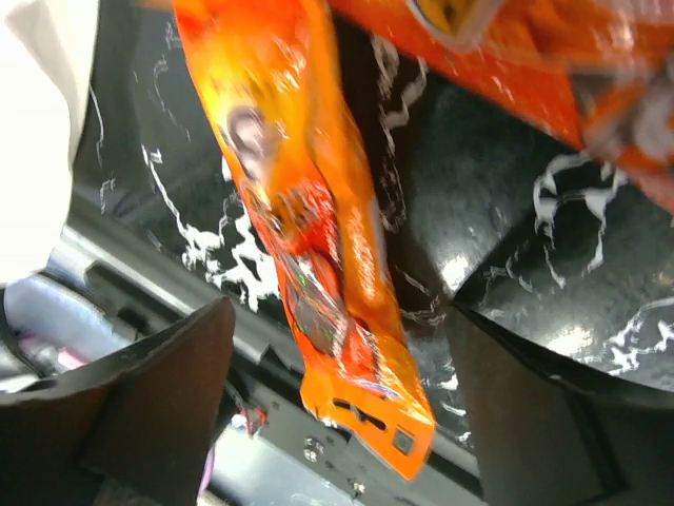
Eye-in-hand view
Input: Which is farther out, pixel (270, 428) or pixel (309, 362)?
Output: Pixel (270, 428)
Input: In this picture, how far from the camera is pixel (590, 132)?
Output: 6.6 cm
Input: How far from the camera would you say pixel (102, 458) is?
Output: 6.9 cm
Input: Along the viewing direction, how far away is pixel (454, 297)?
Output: 14.8 cm
